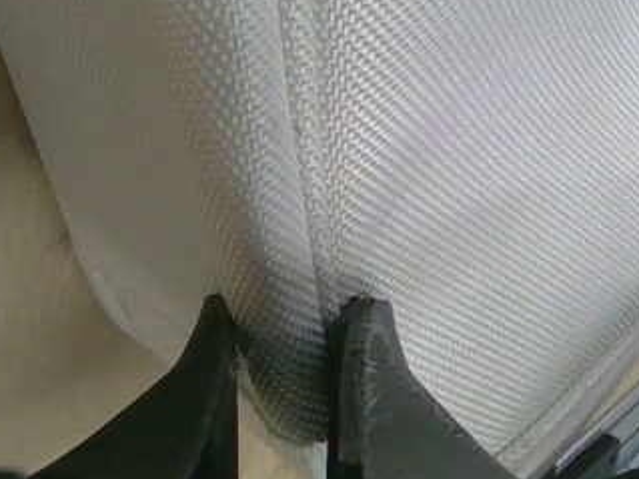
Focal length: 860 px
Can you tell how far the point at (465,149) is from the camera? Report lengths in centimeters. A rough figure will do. About 15 centimeters.
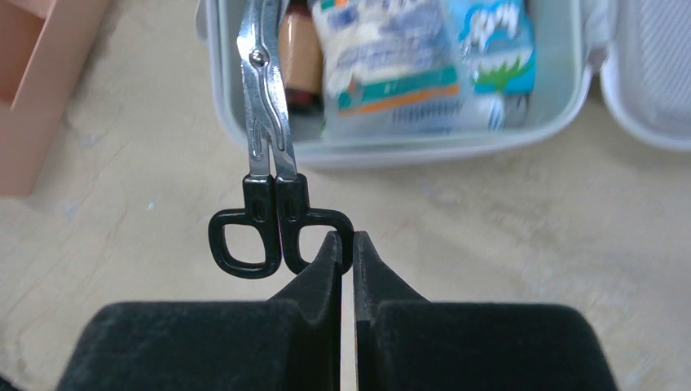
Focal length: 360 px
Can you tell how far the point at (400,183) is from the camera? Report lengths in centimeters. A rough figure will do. About 29 centimeters.
